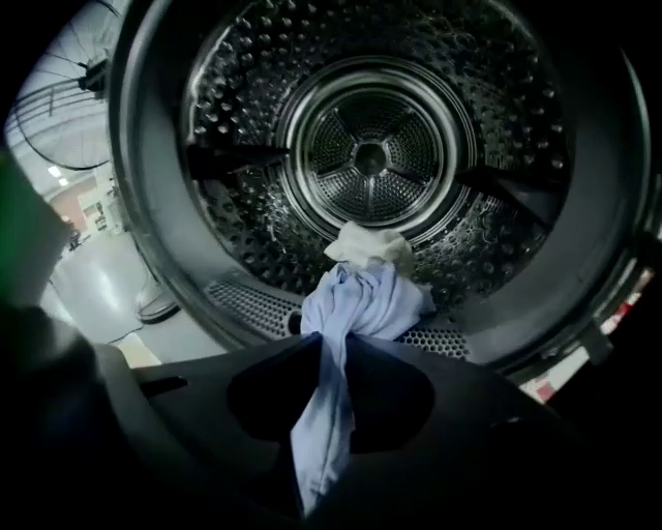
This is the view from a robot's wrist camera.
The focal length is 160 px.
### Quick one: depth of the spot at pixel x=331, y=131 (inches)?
15.5 inches

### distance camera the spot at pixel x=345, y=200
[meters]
0.497 meters

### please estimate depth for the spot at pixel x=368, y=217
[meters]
0.504 meters

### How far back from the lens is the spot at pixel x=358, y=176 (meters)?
0.449 meters

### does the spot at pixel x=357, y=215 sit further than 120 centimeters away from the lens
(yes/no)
No

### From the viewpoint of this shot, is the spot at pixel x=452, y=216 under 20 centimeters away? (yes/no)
No

